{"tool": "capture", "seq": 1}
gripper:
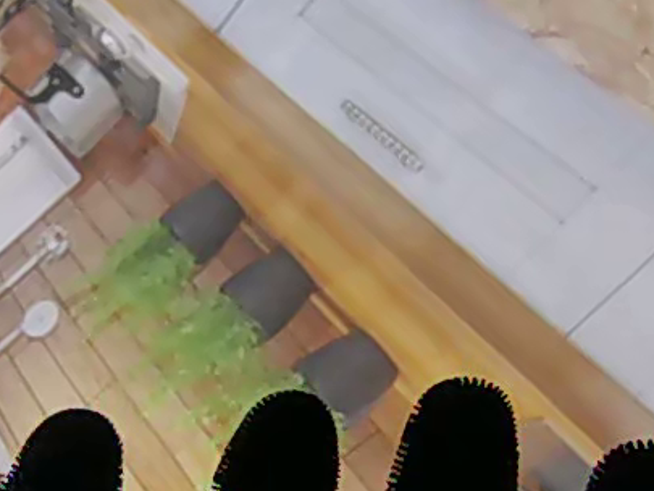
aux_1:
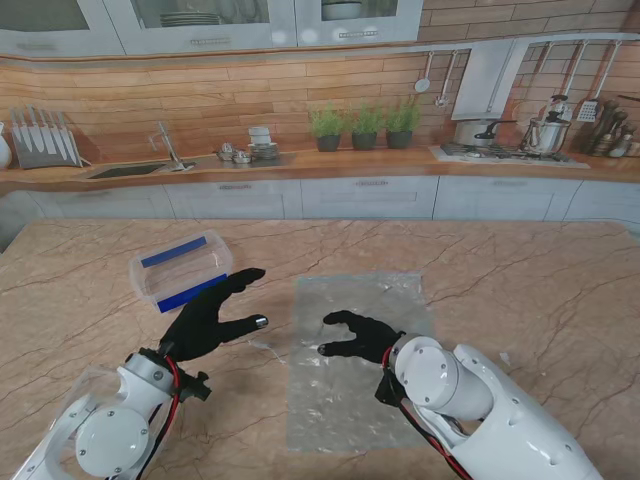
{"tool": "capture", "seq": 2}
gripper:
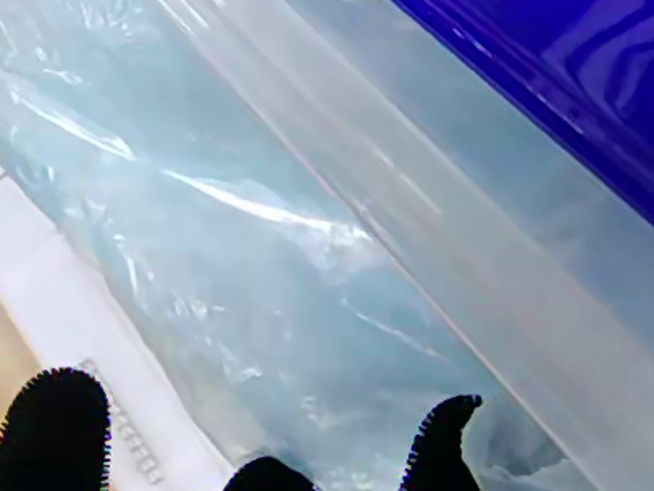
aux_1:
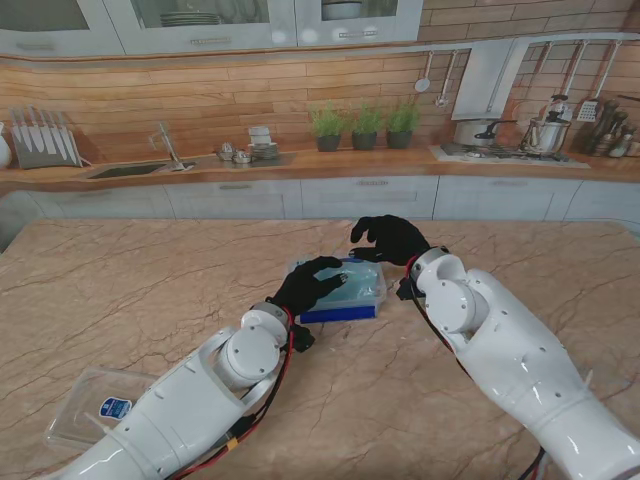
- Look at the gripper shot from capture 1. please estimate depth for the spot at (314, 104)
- approximately 652 mm
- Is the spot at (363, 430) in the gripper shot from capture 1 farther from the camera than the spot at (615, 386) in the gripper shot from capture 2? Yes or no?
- yes
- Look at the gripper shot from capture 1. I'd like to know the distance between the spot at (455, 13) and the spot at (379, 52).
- approximately 55 mm
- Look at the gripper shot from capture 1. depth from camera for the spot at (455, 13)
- approximately 621 mm
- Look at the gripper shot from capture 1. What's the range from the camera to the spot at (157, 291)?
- approximately 622 mm
